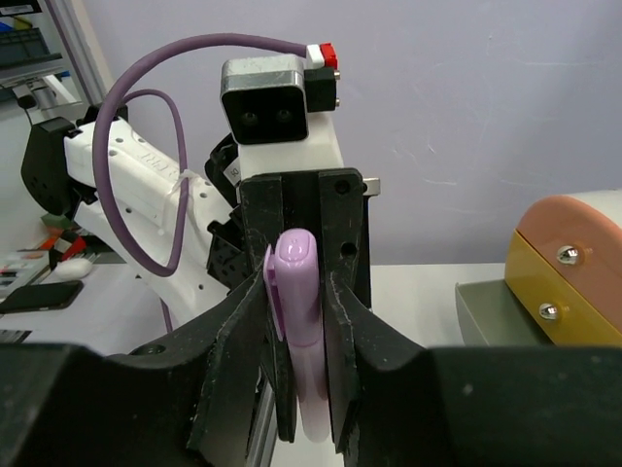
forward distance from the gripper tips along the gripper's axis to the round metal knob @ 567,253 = 13.8 centimetres
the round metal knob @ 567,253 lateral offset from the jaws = right: 25.0 centimetres
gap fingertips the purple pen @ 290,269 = 2.8 centimetres
